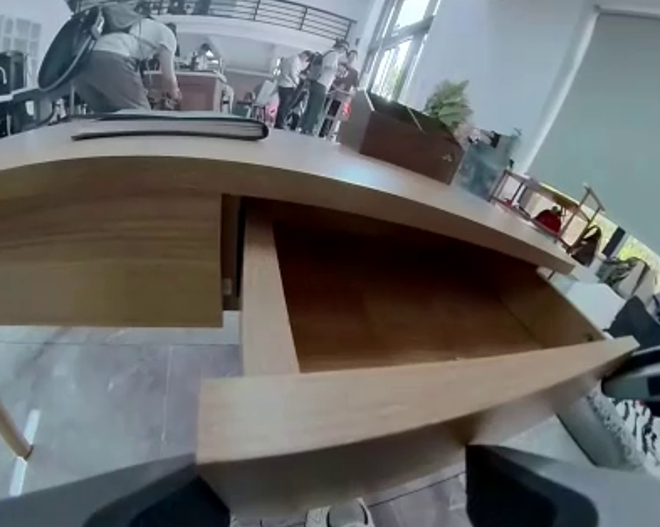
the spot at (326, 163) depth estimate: 167 millimetres
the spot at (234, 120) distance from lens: 184 millimetres
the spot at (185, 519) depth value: 56 millimetres
